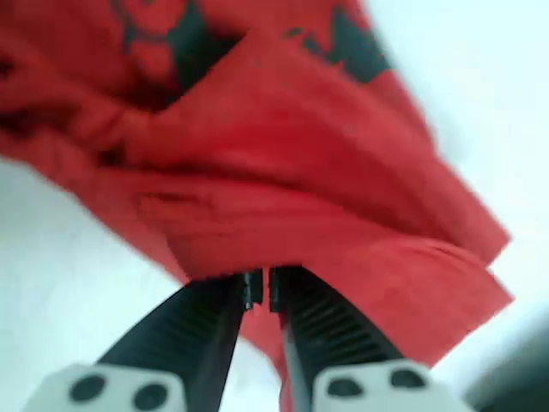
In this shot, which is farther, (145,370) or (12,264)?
(12,264)

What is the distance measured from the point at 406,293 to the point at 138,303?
0.11 m

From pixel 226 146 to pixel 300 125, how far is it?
0.03 metres

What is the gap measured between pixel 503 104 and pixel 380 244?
68mm

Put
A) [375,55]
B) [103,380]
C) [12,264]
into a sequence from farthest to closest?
[12,264] → [375,55] → [103,380]

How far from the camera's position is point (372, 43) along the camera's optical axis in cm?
12.6

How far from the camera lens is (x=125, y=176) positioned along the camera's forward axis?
0.429 feet

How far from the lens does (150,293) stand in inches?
6.29

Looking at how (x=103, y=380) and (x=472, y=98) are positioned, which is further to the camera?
(x=472, y=98)

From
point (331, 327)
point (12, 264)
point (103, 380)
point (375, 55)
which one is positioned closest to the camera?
point (103, 380)

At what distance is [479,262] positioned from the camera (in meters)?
0.14

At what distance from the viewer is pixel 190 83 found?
12.5cm

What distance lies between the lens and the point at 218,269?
122 millimetres

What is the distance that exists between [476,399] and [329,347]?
0.14 meters

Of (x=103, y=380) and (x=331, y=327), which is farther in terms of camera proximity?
(x=331, y=327)

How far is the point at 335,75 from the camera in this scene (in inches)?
4.95

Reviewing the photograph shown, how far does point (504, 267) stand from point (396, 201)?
6.3cm

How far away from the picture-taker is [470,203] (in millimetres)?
141

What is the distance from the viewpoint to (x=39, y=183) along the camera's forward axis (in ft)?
0.47

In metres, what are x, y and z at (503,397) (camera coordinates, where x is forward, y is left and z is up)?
(0.181, -0.103, -0.090)

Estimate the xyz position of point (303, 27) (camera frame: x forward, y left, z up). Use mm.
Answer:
(122, -6, 56)

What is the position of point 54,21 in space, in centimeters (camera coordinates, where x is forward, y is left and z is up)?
(11.9, 7.1, 5.7)

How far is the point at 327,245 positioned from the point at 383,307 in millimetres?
39
